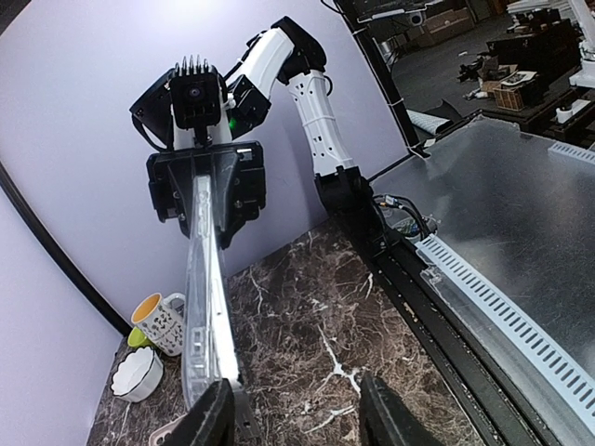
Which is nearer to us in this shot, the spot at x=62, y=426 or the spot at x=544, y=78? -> The spot at x=62, y=426
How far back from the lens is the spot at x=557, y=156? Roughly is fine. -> 46cm
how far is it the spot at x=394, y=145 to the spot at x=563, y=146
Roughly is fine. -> 44cm
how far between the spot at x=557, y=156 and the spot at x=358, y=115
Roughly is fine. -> 48cm
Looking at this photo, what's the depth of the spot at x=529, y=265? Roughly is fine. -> 35cm
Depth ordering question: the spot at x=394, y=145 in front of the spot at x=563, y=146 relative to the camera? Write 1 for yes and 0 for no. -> 0
